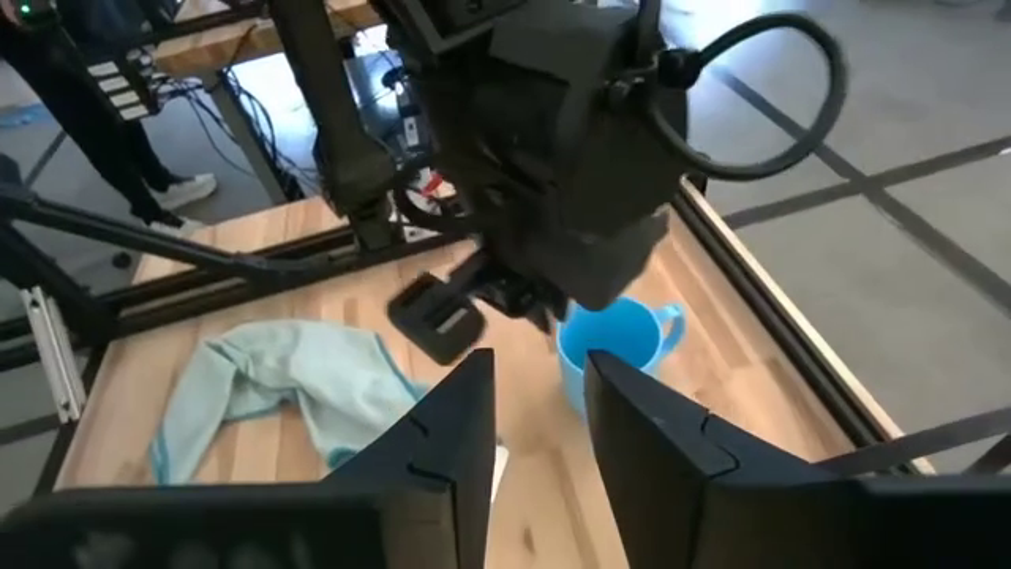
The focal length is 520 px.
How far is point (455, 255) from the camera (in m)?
0.644
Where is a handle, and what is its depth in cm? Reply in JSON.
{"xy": [668, 313], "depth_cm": 43.9}
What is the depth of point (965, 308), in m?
1.495
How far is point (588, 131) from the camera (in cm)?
17.6
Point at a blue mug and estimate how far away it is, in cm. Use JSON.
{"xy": [620, 331], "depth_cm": 45.4}
